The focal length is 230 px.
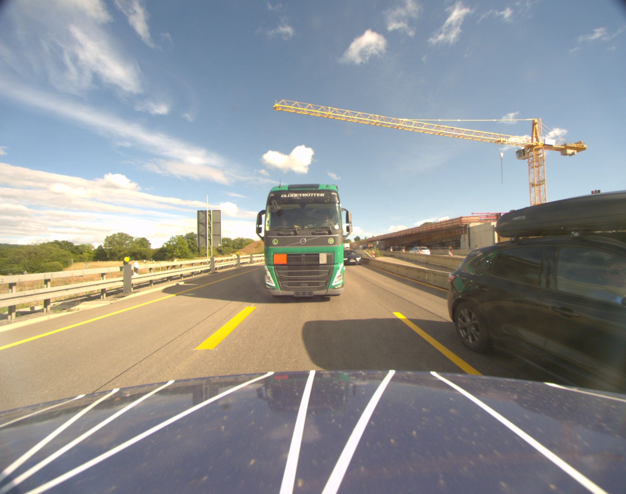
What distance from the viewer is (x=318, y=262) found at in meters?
6.63

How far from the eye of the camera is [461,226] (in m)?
39.8

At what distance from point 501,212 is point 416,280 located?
38113 mm

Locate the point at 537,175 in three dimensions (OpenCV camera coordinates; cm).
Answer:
(5228, -1669, 5544)

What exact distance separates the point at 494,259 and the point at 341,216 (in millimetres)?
4667

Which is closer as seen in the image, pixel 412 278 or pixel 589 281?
pixel 589 281

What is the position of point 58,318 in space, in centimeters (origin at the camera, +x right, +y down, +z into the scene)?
(-711, 199, 650)

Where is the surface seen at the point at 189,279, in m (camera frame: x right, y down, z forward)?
(-7.87, 2.04, 14.82)

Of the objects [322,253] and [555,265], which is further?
[322,253]

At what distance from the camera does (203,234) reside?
768 inches

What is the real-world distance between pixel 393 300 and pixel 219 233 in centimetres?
1606

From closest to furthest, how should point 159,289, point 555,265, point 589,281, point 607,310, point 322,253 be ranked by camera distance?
1. point 555,265
2. point 607,310
3. point 589,281
4. point 322,253
5. point 159,289

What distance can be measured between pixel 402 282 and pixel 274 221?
22.3 ft

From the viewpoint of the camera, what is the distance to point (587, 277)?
9.11ft

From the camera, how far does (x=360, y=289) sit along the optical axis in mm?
9628

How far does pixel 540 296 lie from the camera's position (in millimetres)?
2653

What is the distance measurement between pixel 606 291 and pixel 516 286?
3.03ft

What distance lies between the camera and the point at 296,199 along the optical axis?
6870mm

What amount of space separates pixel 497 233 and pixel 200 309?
742cm

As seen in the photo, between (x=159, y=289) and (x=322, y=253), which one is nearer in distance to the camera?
(x=322, y=253)

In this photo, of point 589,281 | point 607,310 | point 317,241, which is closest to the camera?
point 607,310

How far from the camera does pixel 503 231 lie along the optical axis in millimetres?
3264

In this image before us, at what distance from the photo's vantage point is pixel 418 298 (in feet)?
25.4
